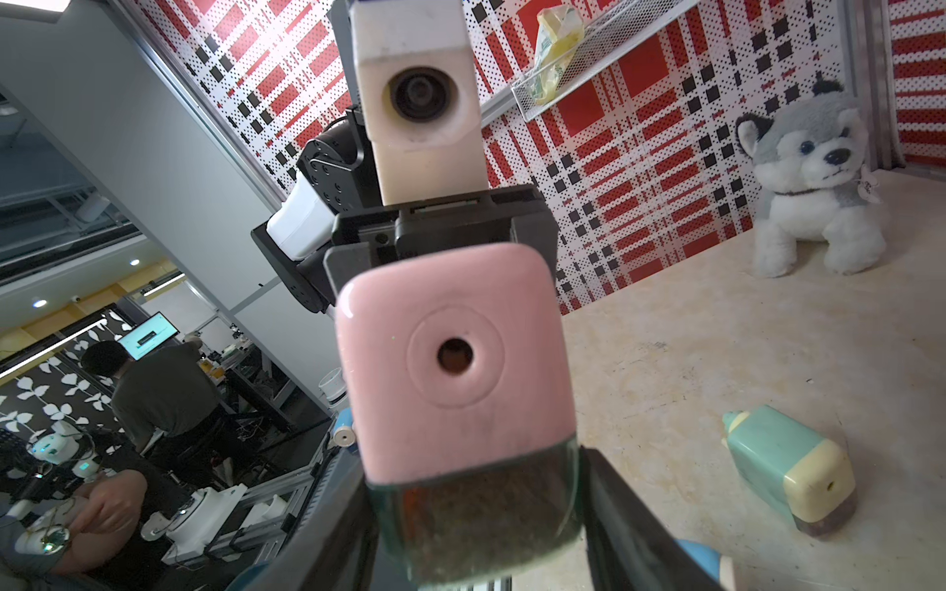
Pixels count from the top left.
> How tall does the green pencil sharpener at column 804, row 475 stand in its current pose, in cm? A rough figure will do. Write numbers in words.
Eight centimetres.
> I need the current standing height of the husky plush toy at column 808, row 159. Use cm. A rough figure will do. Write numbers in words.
Twenty-one centimetres.
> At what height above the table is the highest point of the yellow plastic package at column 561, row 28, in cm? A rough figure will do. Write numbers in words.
Forty-six centimetres.
